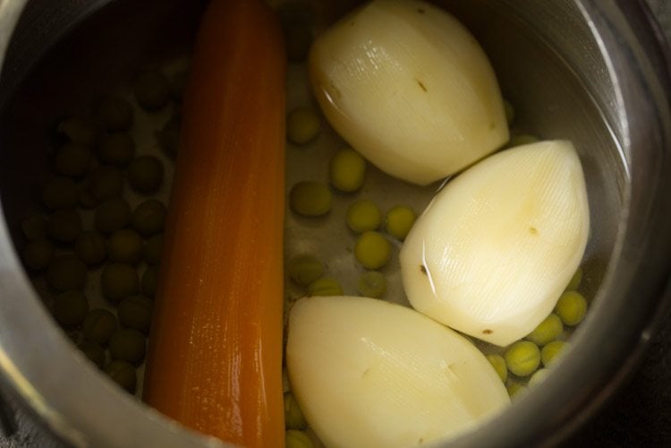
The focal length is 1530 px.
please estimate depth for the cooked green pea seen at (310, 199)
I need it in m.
approx. 0.376 m

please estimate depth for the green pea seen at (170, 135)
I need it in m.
approx. 0.384 m

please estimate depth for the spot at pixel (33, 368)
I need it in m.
approx. 0.288 m

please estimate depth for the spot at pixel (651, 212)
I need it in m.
approx. 0.300 m

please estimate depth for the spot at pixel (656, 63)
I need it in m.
approx. 0.306 m

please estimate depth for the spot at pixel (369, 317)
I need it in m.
approx. 0.351 m

